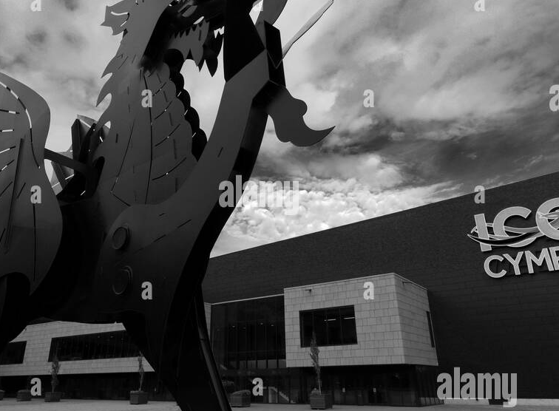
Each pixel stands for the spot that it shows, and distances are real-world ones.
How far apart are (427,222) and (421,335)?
22.8 ft

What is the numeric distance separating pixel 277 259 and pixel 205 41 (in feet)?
106

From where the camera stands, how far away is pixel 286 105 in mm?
4468

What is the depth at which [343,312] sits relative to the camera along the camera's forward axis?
28.4 m

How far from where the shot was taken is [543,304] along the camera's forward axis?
27093 millimetres

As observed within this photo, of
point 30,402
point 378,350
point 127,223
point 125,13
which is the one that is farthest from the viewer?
point 30,402

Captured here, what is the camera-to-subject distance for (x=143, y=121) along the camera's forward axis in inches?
222

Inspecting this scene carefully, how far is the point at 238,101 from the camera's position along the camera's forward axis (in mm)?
4663

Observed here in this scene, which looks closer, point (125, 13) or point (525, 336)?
point (125, 13)

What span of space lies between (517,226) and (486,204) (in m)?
2.18

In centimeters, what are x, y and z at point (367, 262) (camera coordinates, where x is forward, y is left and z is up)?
(3370, -542, -350)

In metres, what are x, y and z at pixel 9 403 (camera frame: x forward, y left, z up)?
(29.92, 15.34, -11.26)

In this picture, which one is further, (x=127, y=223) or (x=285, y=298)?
(x=285, y=298)

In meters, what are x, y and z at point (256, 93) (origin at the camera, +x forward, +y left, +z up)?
(4.51, 0.19, 0.92)

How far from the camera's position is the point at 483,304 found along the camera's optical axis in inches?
1143

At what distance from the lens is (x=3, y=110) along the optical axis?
6.46 meters

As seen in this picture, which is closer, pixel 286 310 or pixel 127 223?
pixel 127 223

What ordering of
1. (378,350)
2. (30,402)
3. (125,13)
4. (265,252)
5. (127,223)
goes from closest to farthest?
(127,223) → (125,13) → (378,350) → (30,402) → (265,252)

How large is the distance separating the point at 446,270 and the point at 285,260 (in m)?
10.9

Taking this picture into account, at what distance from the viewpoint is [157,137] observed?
547 centimetres

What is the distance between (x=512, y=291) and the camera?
28.2 meters

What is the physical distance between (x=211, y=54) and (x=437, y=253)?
2770 cm

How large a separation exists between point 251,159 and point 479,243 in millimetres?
27631
